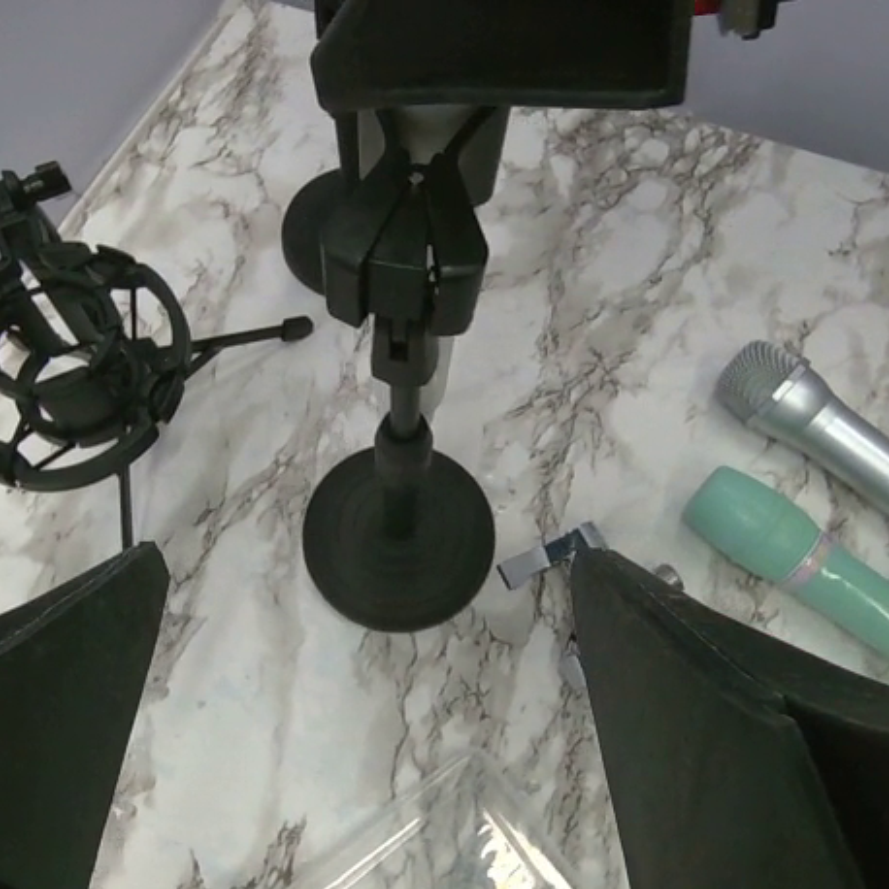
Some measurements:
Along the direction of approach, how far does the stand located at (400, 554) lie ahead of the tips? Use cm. 16 cm
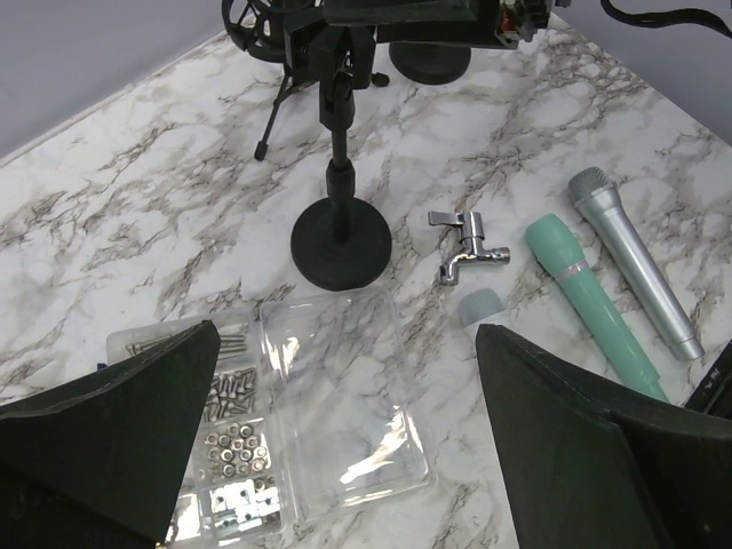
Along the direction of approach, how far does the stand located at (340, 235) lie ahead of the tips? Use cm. 25 cm
